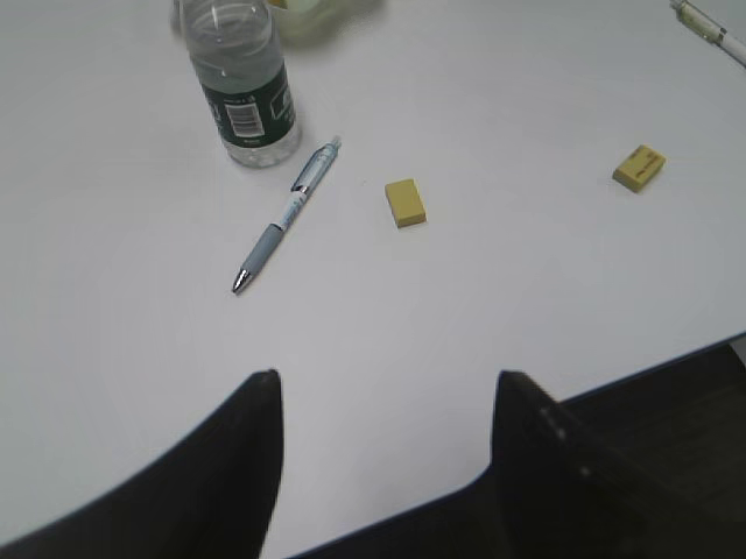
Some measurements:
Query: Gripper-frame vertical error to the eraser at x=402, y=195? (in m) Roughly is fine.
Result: 0.03 m down
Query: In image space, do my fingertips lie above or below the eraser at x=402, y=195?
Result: below
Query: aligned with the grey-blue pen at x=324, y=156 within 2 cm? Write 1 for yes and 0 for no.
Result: 0
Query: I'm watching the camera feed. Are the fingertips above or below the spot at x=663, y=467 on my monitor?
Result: above
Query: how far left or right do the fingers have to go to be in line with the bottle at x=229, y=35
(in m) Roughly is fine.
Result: 0.09 m to the left
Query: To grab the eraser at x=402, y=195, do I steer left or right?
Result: right
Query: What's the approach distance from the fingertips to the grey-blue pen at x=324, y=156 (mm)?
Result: 335 mm
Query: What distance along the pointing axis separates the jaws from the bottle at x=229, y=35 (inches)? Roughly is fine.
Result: 11 in
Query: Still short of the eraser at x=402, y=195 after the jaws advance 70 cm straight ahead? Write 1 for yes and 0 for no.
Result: 0
